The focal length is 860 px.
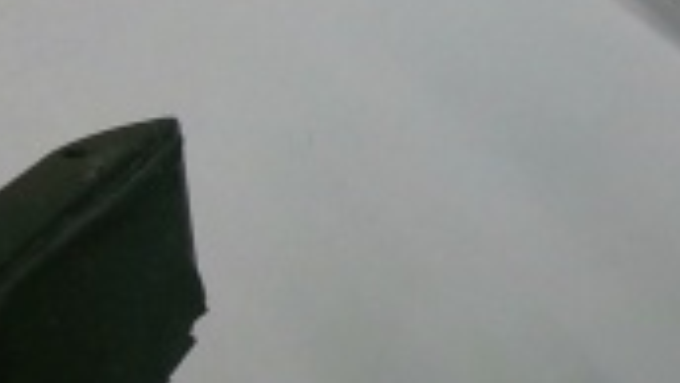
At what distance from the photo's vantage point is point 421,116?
0.178 m

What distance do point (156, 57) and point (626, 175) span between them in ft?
0.344

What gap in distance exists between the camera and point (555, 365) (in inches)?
5.81

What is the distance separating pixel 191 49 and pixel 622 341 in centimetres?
11.1

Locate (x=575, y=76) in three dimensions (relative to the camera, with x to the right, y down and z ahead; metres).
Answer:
(0.050, -0.024, 0.176)

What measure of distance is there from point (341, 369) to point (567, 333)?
4.0 centimetres

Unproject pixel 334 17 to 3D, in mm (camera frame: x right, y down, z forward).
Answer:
(-1, -39, 195)

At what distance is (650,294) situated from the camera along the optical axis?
0.150 meters

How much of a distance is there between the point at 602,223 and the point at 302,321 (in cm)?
5.8

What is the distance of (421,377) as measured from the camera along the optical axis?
15.1 centimetres

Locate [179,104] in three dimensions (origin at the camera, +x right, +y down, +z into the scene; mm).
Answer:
(-32, -19, 190)

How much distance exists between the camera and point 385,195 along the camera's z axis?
17.0 cm

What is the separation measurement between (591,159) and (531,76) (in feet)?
0.077

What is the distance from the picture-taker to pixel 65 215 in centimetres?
7.6

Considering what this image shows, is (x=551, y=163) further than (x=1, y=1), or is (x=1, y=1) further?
(x=1, y=1)

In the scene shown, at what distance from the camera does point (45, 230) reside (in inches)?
2.90

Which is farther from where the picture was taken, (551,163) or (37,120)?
(37,120)

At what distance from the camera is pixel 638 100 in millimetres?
170

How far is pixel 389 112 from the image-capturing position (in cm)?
18.0

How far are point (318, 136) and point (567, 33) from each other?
5.8 centimetres
